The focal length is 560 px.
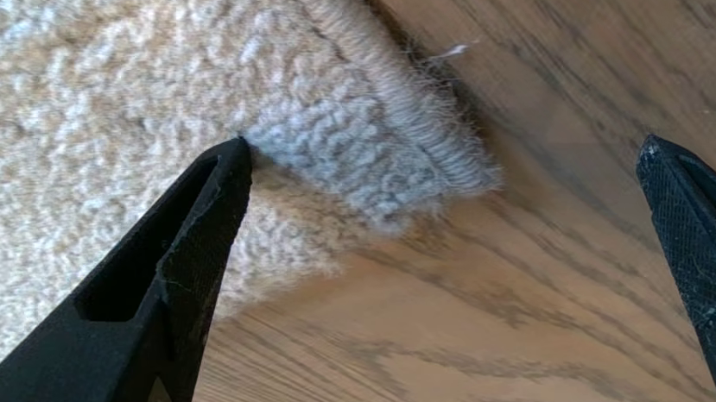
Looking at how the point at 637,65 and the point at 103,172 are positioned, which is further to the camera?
the point at 103,172

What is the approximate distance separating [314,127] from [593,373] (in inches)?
6.37

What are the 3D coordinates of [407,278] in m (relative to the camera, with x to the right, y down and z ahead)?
(0.017, 0.024, 0.178)

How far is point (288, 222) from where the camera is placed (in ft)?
0.472

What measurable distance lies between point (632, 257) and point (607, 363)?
67 millimetres

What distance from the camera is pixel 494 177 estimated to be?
129mm

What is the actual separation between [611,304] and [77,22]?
0.169 meters

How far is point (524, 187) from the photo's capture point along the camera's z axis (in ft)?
0.474

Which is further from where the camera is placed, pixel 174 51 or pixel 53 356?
pixel 174 51

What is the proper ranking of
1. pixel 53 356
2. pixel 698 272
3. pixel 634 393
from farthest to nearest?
pixel 634 393 → pixel 698 272 → pixel 53 356

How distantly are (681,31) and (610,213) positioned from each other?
0.183 ft

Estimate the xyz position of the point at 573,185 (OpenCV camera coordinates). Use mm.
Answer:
(57, -4, 142)

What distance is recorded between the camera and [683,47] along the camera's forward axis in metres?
0.111

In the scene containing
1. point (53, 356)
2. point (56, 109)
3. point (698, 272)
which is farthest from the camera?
point (56, 109)

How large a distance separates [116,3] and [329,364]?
6.21 inches

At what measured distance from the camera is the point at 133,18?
10.9cm

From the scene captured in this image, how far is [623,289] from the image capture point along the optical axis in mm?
174

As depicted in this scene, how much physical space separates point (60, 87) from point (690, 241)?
0.130 metres

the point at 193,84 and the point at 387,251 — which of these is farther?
the point at 387,251

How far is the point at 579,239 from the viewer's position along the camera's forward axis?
0.158m

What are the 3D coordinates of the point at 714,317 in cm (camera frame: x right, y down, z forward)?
(6.4, 2.1, 9.6)

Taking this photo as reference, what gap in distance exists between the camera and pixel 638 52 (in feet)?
0.370

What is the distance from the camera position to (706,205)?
0.320ft
